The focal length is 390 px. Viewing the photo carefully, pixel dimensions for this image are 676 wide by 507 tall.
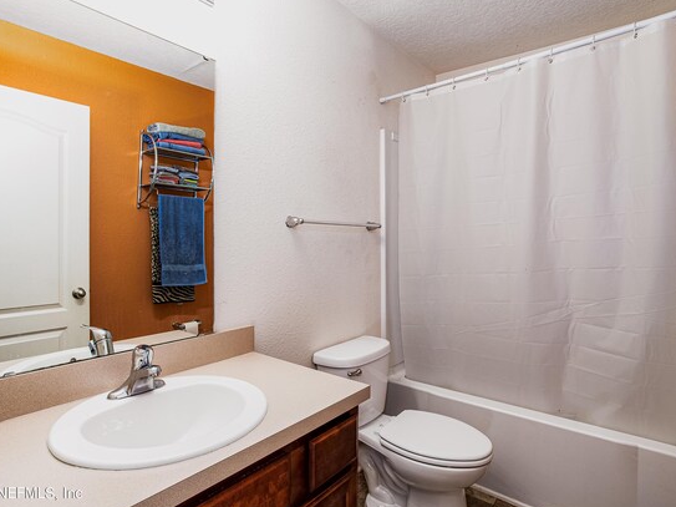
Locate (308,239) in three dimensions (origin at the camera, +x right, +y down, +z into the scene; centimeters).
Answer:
(-13, -6, 169)

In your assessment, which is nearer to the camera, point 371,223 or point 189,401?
point 189,401

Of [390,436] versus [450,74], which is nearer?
[390,436]

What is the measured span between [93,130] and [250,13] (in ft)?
2.41

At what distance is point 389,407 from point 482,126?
1.53 m

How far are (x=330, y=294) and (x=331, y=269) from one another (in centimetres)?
12

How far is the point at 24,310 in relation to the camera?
0.97 metres

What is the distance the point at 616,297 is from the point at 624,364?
262mm

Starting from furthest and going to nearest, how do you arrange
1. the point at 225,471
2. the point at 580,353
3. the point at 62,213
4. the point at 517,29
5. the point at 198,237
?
the point at 517,29
the point at 580,353
the point at 198,237
the point at 62,213
the point at 225,471

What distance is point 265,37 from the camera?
4.87 feet

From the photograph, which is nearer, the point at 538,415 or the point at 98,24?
the point at 98,24

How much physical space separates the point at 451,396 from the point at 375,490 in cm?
55

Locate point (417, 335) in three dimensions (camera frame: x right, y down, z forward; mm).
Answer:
(428, 438, 2070)

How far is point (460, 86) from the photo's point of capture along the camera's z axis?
1.89 metres

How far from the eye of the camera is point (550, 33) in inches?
79.8

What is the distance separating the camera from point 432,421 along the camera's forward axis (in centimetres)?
163

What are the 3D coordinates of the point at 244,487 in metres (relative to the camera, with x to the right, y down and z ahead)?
(-0.18, 0.46, 0.78)

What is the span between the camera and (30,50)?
975 millimetres

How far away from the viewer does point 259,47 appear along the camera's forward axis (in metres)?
1.47

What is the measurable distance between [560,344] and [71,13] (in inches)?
80.9

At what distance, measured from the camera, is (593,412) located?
1.58 metres

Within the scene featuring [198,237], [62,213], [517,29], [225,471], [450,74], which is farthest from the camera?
[450,74]
